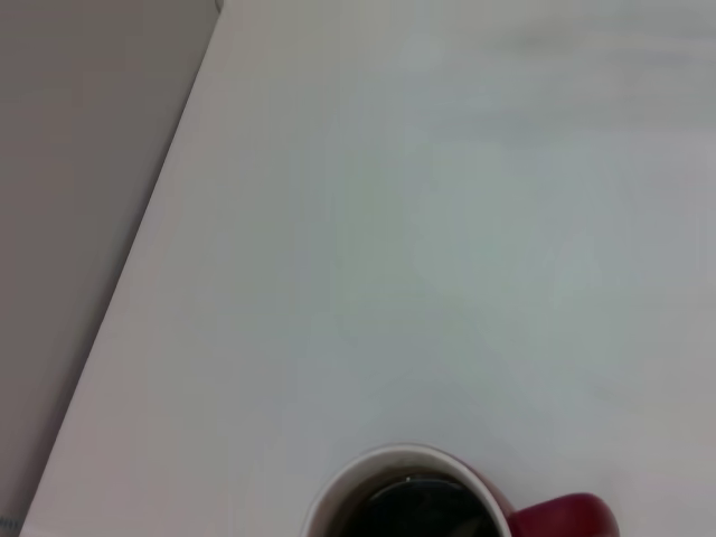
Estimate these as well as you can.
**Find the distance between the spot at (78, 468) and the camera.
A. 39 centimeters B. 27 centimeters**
A.

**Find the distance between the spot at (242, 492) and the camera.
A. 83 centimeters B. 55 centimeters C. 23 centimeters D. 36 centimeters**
D.

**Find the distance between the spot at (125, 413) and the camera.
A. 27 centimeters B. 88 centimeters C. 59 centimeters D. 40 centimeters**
D.

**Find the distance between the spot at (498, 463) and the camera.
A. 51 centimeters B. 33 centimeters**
B.

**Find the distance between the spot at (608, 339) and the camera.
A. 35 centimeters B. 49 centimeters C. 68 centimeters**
A.

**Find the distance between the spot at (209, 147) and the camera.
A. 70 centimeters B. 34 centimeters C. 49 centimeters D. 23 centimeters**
C.

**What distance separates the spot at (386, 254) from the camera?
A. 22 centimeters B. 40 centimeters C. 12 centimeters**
B.

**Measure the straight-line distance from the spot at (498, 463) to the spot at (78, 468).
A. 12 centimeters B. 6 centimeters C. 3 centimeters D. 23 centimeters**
D.

